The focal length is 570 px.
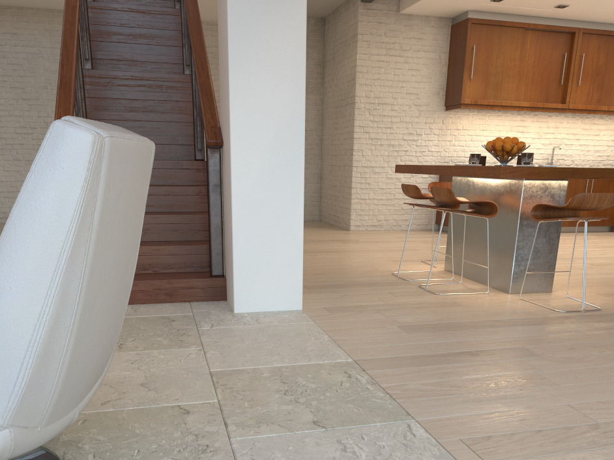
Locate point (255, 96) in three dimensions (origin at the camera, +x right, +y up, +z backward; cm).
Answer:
(-30, 75, -347)

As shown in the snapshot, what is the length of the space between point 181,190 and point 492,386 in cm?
291

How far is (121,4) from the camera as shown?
636cm

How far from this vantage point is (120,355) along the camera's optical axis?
2717mm

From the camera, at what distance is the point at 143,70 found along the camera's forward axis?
227 inches

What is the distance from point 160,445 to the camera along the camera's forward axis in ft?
5.91

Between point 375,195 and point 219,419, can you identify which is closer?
point 219,419

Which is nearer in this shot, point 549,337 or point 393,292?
point 549,337

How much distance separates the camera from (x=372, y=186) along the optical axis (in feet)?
27.2

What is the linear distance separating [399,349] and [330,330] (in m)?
0.48

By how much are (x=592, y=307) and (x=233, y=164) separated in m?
2.60

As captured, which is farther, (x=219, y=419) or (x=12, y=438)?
(x=219, y=419)

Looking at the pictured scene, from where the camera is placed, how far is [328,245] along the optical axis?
6716 mm

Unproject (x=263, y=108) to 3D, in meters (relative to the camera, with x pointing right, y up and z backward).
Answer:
(-0.25, 0.69, -3.49)

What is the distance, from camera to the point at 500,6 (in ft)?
25.3

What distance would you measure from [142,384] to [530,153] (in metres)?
3.20

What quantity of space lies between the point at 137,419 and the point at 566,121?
8.60m

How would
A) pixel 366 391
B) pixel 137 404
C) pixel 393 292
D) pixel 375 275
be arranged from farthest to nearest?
pixel 375 275
pixel 393 292
pixel 366 391
pixel 137 404

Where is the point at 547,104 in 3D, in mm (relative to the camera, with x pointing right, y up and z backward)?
(3326, 1691, -8327)

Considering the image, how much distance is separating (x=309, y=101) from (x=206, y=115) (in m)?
5.76

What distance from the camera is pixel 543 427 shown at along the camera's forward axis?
199 cm

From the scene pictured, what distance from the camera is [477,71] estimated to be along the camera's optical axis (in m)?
8.03

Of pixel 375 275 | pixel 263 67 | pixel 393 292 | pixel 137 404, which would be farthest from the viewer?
pixel 375 275
